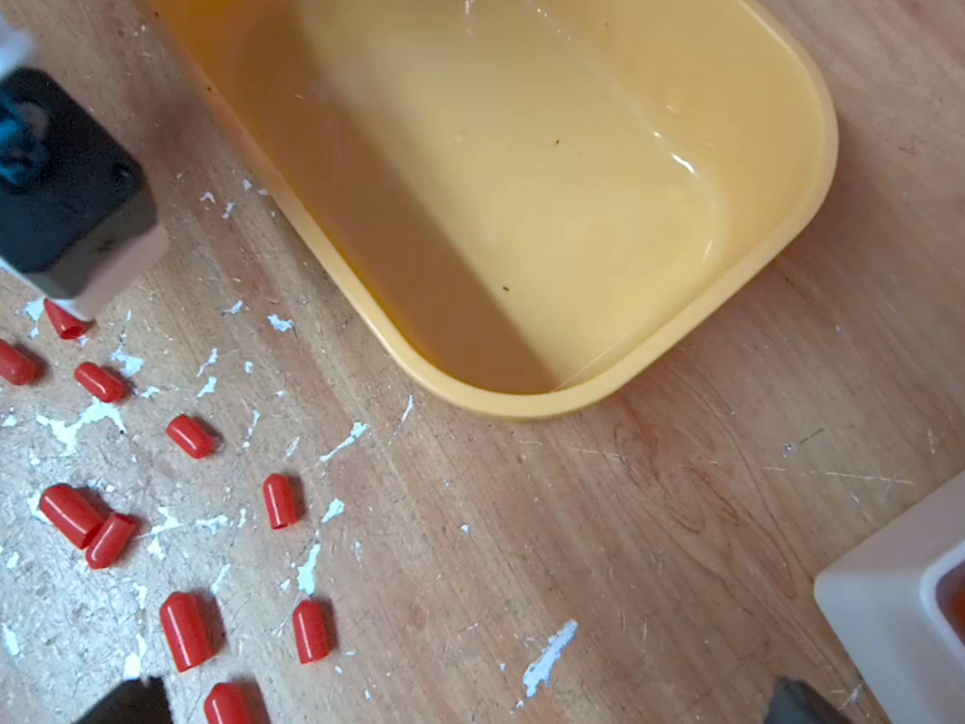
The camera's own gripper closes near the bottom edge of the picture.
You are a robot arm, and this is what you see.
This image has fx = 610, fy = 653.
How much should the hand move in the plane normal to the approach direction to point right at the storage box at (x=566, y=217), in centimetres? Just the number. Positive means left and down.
(-3.5, -2.7)
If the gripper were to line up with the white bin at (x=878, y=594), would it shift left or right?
right
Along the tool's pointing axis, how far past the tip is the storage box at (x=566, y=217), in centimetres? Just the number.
19.6
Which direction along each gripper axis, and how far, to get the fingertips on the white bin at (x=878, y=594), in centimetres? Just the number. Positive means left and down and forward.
(-11.2, 4.1, 6.6)
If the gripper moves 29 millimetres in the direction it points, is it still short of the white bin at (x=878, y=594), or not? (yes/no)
Yes.
